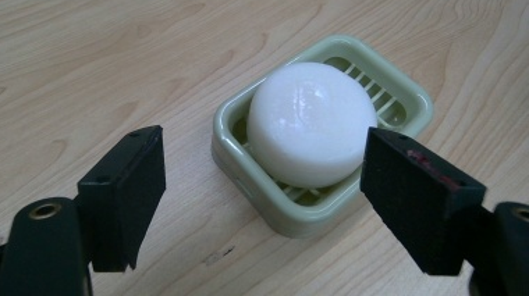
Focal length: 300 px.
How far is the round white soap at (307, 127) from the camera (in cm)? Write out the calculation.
Actual size ≈ 6.6 cm
Edges: (286, 182), (332, 67)
Size in the image = √((332 - 286)² + (182 - 67)²) = 124 px
Distance = focal length · actual size / size in the image = 300 · 6.6 / 124 = 16.0 cm
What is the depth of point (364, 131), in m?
0.148
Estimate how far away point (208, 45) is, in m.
0.236
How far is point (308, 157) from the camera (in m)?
0.143
